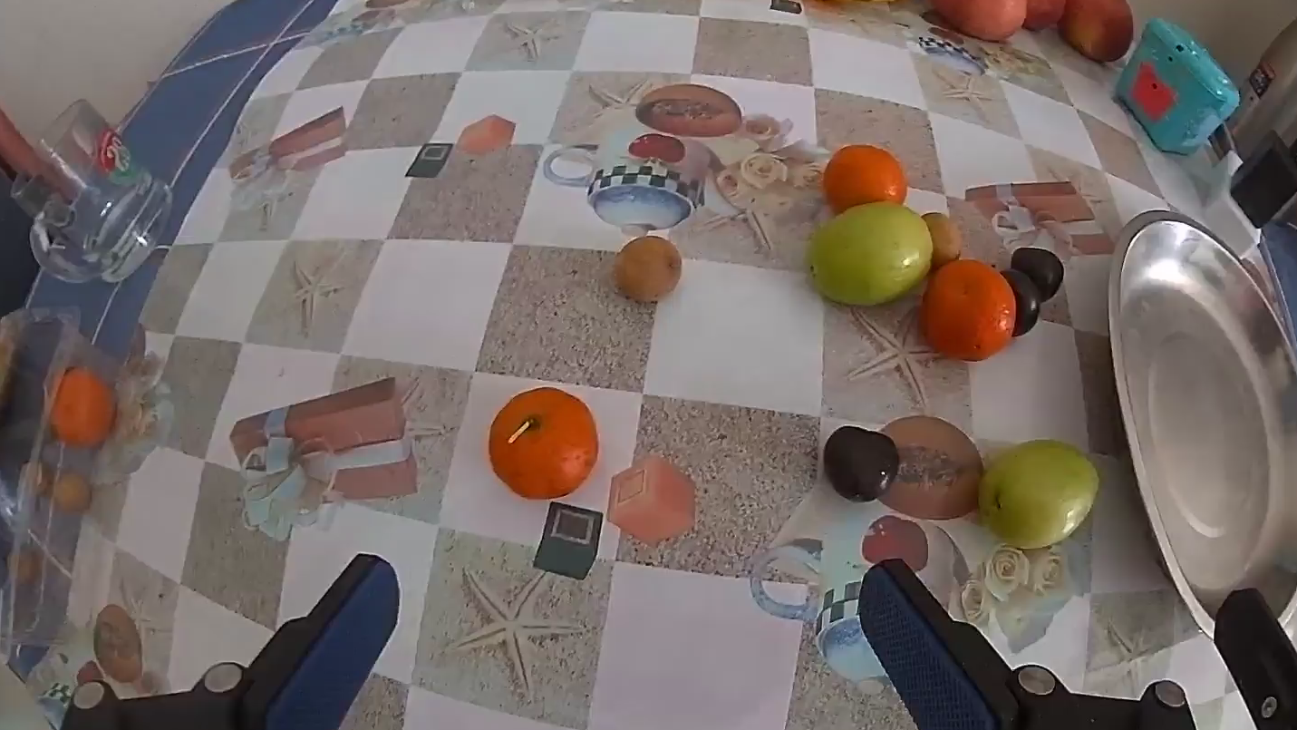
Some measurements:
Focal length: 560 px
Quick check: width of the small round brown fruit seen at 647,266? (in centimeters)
Approximately 2.5 cm.

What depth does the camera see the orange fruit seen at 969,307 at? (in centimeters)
Approximately 17.3 cm.

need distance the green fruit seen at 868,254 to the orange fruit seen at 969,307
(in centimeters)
Approximately 4.3 cm.

